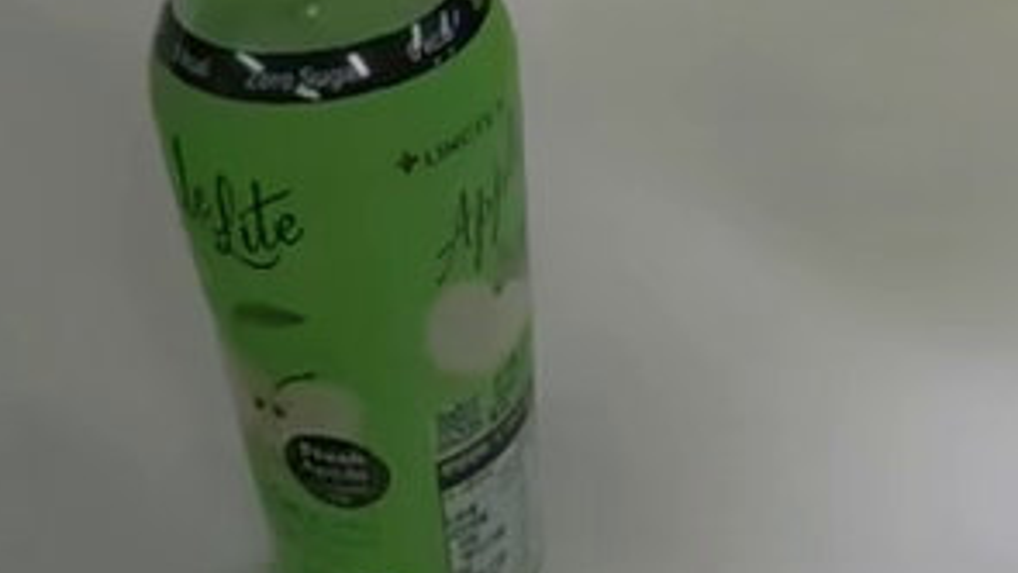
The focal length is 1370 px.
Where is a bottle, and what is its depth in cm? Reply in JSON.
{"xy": [339, 122], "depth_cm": 20.7}
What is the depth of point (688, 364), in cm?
37.9
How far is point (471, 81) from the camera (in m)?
0.21
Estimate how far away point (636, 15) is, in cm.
50.6
